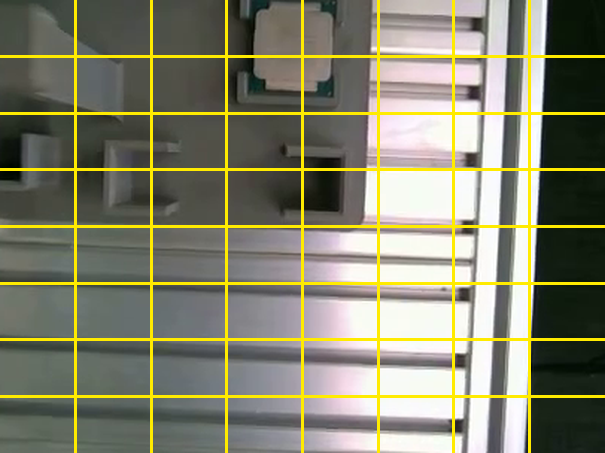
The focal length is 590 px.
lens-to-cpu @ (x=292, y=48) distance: 31.8 cm
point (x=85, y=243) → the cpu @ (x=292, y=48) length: 16.6 cm
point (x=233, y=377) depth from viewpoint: 35.9 cm
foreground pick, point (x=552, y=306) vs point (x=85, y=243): point (x=85, y=243)
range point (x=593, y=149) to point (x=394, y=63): 103.3 cm
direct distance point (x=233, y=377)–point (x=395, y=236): 12.8 cm
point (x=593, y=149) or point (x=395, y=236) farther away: point (x=593, y=149)
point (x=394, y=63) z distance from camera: 34.5 cm
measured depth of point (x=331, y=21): 31.9 cm
